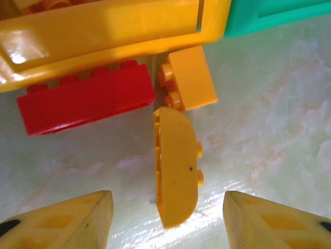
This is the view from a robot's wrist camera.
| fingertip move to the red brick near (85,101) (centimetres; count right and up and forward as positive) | -4.1, 3.4, 2.3 |
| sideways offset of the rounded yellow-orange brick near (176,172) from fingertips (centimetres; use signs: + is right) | 0.4 |
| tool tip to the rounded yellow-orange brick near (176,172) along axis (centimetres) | 1.2 |
